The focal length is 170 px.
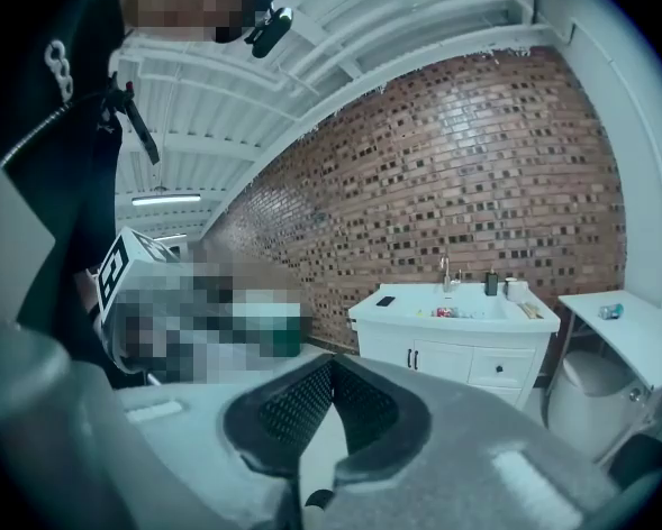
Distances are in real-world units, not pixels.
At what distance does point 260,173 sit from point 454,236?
255.0 centimetres

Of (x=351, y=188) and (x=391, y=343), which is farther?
(x=351, y=188)

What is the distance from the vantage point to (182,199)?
2.273m

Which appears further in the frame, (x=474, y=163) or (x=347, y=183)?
(x=347, y=183)

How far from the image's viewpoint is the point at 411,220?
1.126 meters

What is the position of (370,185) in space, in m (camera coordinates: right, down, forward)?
(0.313, -0.638, 1.277)

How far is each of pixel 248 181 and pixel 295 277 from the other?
6.028ft

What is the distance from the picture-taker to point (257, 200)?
237.5cm

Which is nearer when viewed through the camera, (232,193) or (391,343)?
(391,343)

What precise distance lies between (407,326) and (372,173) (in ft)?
3.745

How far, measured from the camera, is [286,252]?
210.5 cm

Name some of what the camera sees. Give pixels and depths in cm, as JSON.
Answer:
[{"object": "cabinet", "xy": [434, 363], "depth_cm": 71.5}]

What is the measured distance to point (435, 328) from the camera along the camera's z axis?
700 mm

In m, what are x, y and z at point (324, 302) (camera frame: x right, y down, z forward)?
(-0.074, 0.412, 1.825)

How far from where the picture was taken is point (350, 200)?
141.8cm

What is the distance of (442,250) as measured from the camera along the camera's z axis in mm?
1028

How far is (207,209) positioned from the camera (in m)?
4.144

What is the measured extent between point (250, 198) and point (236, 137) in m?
0.946
